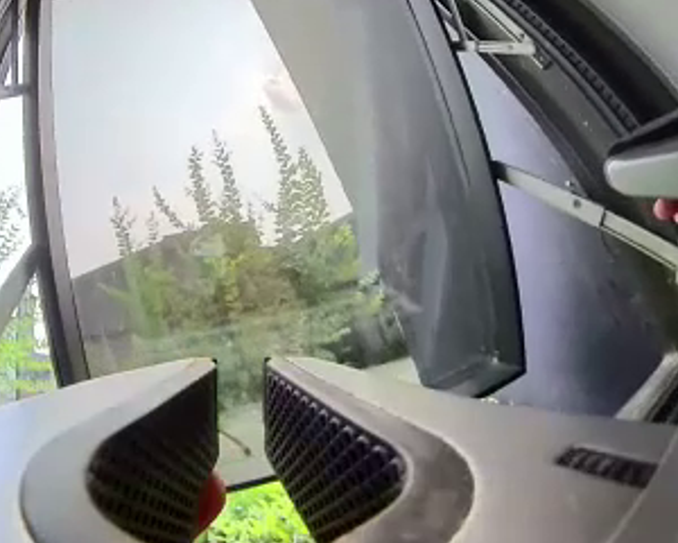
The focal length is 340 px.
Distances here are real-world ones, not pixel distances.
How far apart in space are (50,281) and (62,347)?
8.2 cm

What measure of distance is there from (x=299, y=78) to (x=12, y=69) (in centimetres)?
40.8

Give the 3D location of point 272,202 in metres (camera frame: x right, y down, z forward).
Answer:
(-0.091, -0.095, 0.464)

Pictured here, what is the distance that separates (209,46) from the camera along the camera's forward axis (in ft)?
1.316

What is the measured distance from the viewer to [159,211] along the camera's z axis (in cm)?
39.5

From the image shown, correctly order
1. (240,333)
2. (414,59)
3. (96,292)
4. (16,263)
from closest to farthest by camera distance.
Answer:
(16,263) → (96,292) → (240,333) → (414,59)

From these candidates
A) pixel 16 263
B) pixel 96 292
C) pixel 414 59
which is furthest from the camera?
pixel 414 59

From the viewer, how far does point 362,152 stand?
0.517 metres

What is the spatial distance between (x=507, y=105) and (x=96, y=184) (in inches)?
24.69

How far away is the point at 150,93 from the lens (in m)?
0.373

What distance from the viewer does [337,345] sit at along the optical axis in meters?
0.523

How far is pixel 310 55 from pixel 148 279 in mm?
419

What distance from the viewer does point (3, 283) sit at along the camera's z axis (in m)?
0.239

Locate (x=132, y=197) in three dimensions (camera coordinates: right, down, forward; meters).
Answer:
(-0.262, -0.087, 0.377)

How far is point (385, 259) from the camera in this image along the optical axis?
1.787 feet

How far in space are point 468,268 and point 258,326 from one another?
377mm

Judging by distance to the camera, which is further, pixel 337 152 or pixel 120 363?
pixel 337 152

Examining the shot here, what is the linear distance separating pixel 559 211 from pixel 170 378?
0.568m

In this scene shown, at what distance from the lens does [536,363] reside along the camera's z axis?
64.4 centimetres

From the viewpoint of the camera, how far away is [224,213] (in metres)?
0.435

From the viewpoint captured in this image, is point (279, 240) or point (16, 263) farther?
point (279, 240)

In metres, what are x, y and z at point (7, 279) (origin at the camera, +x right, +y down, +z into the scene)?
(-0.326, 0.027, 0.248)
